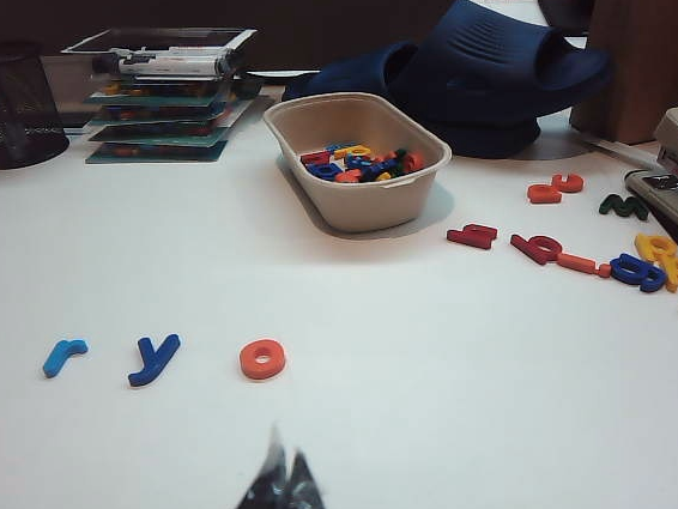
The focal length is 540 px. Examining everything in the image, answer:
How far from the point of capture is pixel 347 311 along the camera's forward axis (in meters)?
0.330

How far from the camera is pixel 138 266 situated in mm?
380

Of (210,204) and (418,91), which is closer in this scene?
(210,204)

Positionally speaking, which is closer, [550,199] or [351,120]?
[550,199]

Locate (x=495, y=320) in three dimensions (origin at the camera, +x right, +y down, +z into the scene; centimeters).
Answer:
(9.1, 3.8, 31.9)

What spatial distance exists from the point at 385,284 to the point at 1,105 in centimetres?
40.4

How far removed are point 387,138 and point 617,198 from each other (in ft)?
0.633

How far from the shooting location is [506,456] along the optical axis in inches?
9.60

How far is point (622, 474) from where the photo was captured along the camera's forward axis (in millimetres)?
235

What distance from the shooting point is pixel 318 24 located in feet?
2.116

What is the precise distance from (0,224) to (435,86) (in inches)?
14.90

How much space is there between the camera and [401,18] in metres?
0.636

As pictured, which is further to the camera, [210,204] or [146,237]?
[210,204]

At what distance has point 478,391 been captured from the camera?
27.6 centimetres

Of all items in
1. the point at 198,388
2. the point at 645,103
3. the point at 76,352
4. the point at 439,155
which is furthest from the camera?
the point at 645,103

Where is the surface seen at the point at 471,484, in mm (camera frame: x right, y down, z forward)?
(57, 98, 234)

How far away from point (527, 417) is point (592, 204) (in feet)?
0.744

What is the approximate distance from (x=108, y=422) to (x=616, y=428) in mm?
242

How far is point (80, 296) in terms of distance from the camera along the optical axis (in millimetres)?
355

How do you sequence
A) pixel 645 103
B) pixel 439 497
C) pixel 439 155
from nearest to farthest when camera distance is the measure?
pixel 439 497 < pixel 439 155 < pixel 645 103

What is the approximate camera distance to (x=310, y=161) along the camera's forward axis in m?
0.488

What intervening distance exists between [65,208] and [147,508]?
303 millimetres

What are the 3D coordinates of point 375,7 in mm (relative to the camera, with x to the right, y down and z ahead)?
(42, -285, 631)
